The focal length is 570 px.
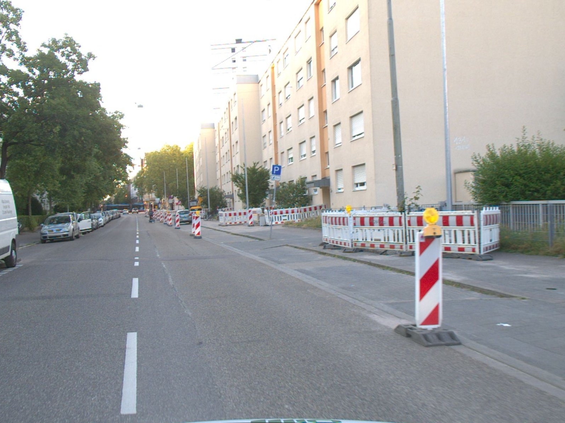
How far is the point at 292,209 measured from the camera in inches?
1570

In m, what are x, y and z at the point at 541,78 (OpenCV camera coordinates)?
(14.14, -6.95, 31.59)

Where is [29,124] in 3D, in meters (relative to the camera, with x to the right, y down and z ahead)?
(-16.61, -5.45, 36.87)

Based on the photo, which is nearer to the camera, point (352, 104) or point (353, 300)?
point (353, 300)

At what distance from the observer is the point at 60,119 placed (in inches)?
1256

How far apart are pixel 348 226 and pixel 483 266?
5462 millimetres

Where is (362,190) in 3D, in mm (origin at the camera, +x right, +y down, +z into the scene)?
(4496, -1100, 32048)

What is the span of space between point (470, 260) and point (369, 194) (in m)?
17.5

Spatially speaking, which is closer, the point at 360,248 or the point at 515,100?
the point at 360,248

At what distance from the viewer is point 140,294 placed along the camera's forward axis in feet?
34.7

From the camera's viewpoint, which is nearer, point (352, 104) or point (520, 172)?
point (520, 172)

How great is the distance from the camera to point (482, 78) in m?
31.0

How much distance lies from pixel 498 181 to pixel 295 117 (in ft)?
105

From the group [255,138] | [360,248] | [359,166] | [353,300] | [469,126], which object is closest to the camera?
[353,300]

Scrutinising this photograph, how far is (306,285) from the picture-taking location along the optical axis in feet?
37.1

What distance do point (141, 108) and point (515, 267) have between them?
3864cm

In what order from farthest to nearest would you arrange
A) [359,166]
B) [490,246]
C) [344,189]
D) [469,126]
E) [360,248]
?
[344,189], [359,166], [469,126], [360,248], [490,246]

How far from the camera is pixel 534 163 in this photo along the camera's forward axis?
16.5 meters

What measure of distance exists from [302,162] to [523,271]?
117 ft

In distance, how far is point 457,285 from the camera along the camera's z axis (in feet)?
33.5

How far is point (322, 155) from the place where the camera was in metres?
40.5

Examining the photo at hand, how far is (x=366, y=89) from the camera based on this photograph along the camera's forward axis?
101 ft

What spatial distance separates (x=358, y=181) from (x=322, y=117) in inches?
353
